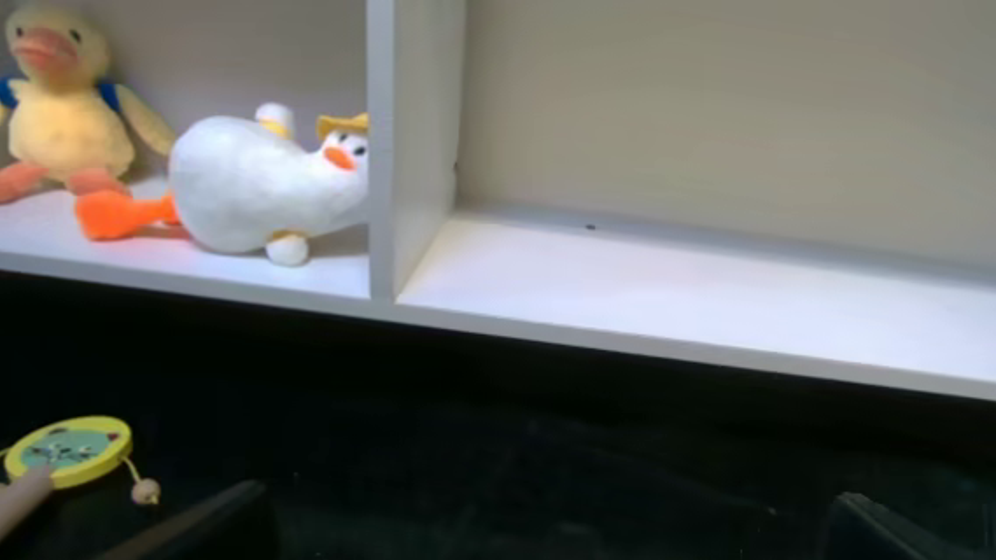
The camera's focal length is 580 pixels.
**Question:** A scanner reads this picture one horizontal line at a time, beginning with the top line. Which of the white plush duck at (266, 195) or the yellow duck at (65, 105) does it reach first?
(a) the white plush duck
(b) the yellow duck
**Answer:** b

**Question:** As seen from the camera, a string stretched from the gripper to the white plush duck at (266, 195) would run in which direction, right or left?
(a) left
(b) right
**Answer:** a

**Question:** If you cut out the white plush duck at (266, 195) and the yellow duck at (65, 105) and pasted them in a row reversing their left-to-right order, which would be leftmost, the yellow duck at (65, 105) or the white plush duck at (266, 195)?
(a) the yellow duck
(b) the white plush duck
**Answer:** b

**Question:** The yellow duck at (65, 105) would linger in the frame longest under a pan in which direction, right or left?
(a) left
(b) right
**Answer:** a

